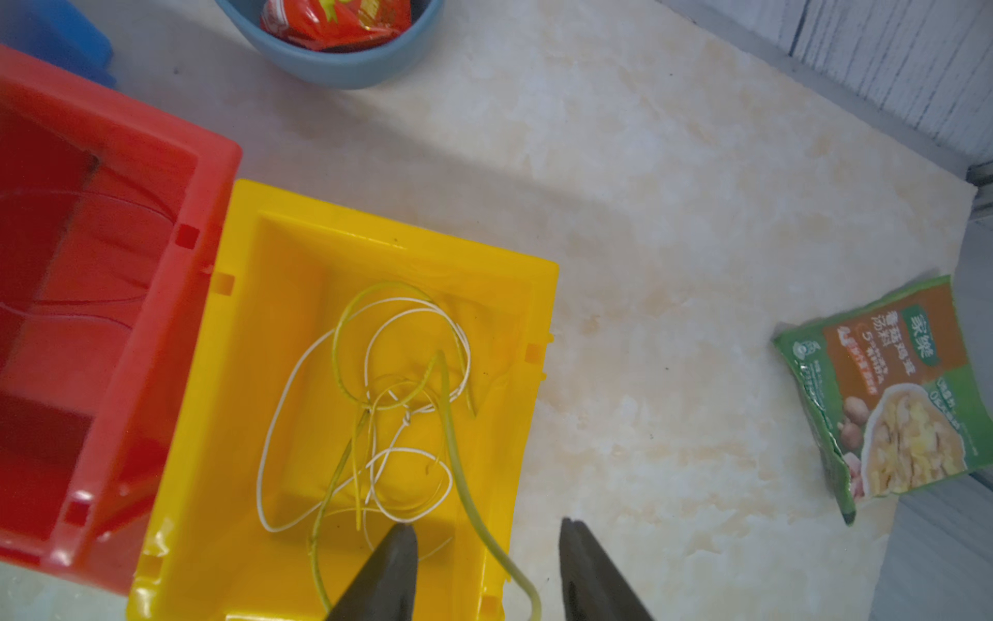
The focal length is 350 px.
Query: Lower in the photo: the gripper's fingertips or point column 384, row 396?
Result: the gripper's fingertips
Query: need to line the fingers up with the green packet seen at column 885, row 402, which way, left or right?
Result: right
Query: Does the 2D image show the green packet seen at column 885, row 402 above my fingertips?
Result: yes
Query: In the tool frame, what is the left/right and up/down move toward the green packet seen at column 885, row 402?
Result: right by 26.9 centimetres, then down by 5.8 centimetres
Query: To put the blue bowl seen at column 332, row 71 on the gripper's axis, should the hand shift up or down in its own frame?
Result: up
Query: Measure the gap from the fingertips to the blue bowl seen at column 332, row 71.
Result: 19.3 centimetres
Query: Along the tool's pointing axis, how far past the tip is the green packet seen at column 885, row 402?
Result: 13.2 centimetres
